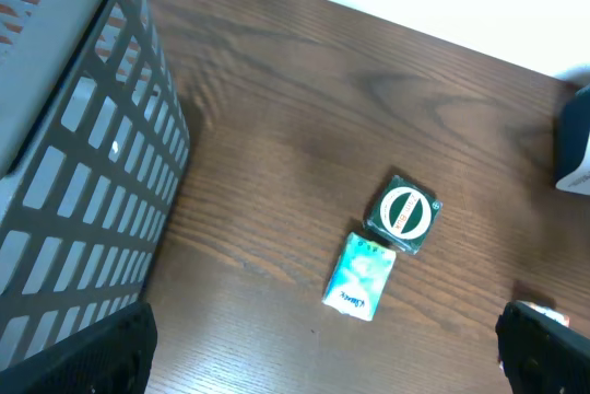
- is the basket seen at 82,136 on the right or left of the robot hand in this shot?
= left
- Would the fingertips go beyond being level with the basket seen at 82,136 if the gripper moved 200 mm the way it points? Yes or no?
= yes
